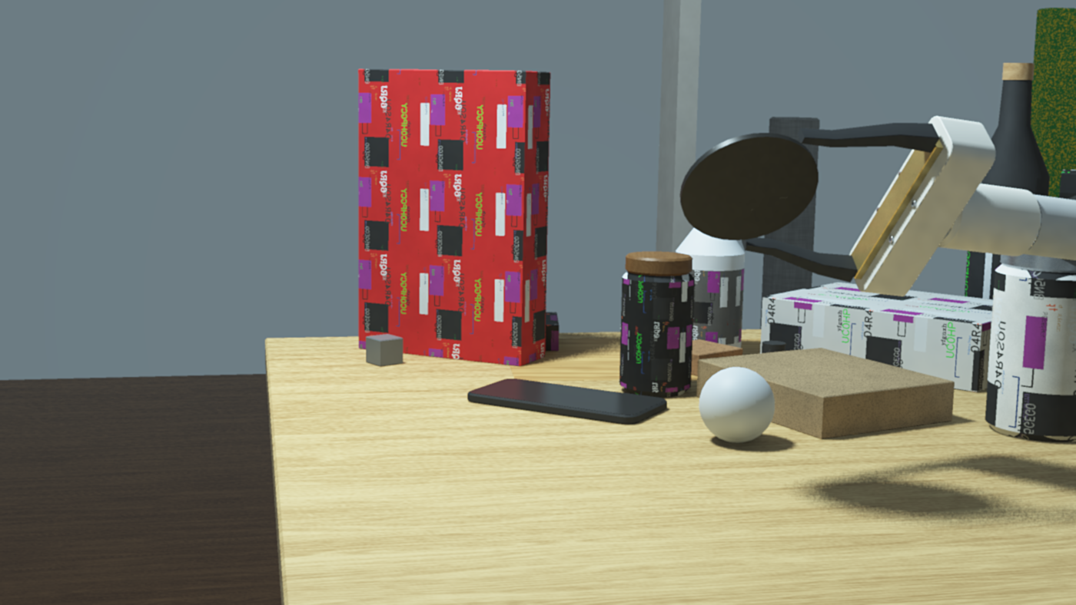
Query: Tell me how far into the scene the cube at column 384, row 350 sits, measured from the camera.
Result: Roughly 1.30 m.
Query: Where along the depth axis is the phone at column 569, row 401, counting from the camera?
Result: Roughly 1.13 m.
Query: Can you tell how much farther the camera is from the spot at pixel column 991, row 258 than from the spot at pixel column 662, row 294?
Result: Roughly 0.23 m.
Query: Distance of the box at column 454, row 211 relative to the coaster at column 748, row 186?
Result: Roughly 0.47 m.
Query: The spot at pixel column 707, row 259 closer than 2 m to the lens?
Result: Yes.
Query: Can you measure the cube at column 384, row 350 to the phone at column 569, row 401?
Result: Roughly 0.24 m.
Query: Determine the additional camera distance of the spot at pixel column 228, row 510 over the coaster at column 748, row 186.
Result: Roughly 2.94 m.
